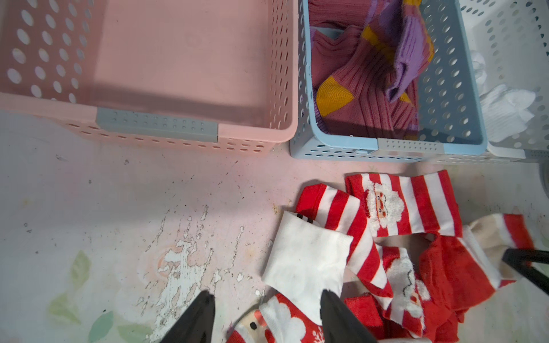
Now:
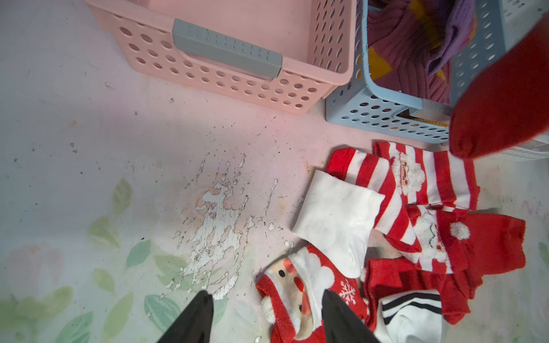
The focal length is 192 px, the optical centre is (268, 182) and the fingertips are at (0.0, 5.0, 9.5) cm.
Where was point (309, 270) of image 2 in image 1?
[280, 322]
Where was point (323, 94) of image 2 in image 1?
[273, 146]
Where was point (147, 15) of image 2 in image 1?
[67, 109]
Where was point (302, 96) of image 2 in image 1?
[253, 149]
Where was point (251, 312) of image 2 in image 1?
out of view
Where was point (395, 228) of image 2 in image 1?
[364, 269]
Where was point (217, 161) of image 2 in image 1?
[178, 217]
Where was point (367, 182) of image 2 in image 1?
[338, 220]
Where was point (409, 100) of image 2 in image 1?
[362, 144]
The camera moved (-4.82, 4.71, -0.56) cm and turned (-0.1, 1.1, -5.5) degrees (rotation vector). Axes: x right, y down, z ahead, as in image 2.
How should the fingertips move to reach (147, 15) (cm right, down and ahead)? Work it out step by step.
Match in image 1: (67, 109)
Lens distortion: small
With the camera's turn undone = (67, 109) rotated by (0.1, -1.1, 5.5) degrees = (67, 88)
Shift in x = 67 - 147 = -80 px
Pixels from centre = 67 - 268 = -201 px
Depth = (focal length * move right - pixels from centre * move ahead) / shift = (192 * (-4.82) - (-201) * (-0.56)) / (-80) = (-925.44 - 112.56) / (-80) = -1038 / (-80) = 13.0 cm
Right of the camera ~ -8.2 cm
Down from the camera ~ -10.6 cm
From the fingertips = (right, down, depth) - fingertips = (-8.2, -10.6, 13.0) - (0.0, 5.0, 9.5) = (-8.2, -15.6, 3.5) cm
Between the fingers? no
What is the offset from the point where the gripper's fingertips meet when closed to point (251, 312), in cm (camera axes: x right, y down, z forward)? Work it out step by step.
Match in image 1: out of view, so can't triangulate
Depth by eye ~ 19.9 cm
Right of the camera ~ -1.8 cm
Down from the camera ~ 12.5 cm
From the fingertips = (right, down, depth) - fingertips = (-1.8, 12.5, 19.9) - (0.0, 5.0, 9.5) = (-1.8, 7.5, 10.4) cm
Between the fingers? no
